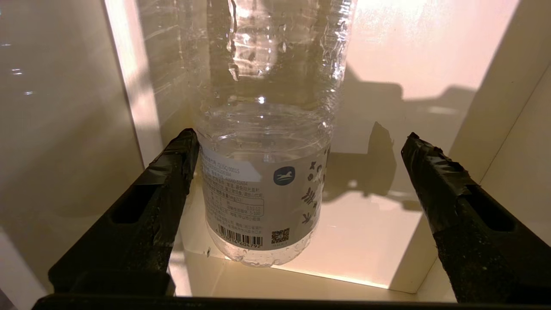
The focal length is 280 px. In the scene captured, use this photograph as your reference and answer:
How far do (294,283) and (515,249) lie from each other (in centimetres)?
22.1

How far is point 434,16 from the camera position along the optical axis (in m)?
0.132

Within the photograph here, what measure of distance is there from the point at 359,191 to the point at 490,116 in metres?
0.091

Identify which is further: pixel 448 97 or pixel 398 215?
pixel 398 215

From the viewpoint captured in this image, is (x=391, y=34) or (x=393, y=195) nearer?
(x=391, y=34)

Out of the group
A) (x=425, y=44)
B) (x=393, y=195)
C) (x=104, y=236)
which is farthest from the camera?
(x=393, y=195)

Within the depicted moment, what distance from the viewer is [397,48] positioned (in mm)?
143

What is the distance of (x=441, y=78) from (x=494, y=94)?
1.16 inches

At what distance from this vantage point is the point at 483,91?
14.6 centimetres

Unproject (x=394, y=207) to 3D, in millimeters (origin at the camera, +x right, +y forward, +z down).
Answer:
(87, 202, 39)

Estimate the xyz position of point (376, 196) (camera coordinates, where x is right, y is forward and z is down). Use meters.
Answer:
(0.073, 0.200, 0.030)

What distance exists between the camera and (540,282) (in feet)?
0.205

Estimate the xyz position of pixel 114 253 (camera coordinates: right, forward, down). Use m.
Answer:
(-0.039, 0.065, 0.024)

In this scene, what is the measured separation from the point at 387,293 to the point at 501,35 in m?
0.223

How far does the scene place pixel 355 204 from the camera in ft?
0.683

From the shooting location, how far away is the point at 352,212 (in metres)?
0.214

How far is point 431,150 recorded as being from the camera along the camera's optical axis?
0.380ft

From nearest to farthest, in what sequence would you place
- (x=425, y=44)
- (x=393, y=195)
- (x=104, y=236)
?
1. (x=104, y=236)
2. (x=425, y=44)
3. (x=393, y=195)

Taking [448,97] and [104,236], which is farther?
[448,97]

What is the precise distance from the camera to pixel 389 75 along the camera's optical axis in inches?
5.96

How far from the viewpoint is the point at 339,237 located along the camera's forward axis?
232 millimetres

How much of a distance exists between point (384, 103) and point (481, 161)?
7.1cm

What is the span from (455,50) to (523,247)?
106 millimetres
